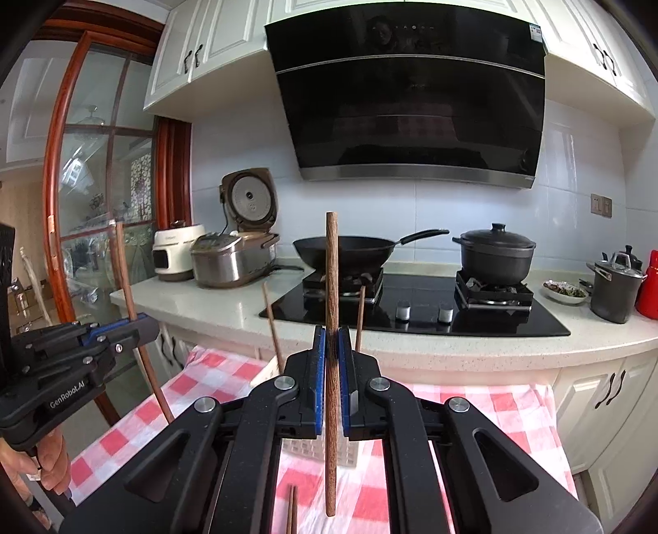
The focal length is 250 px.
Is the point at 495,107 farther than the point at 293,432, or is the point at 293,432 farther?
the point at 495,107

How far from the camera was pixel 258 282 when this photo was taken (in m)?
0.90

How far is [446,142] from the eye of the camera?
2.294 ft

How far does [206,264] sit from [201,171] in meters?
0.70

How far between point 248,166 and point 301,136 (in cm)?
40.1

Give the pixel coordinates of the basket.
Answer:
[269,372]

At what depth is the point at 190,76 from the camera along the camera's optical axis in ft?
2.19

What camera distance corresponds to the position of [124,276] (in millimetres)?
131

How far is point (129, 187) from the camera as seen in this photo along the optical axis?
953 millimetres

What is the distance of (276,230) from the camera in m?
1.13

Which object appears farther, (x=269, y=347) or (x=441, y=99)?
(x=441, y=99)

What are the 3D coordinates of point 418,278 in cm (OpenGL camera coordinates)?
(31.5, -2.5, -87.5)

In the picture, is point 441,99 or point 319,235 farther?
point 319,235

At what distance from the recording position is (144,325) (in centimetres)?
14.2

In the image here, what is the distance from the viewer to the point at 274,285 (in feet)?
2.85

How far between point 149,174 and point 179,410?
4.184 feet

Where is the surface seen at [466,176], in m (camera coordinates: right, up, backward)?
(0.479, 0.336, -0.762)

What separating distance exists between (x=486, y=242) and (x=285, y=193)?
0.83 metres
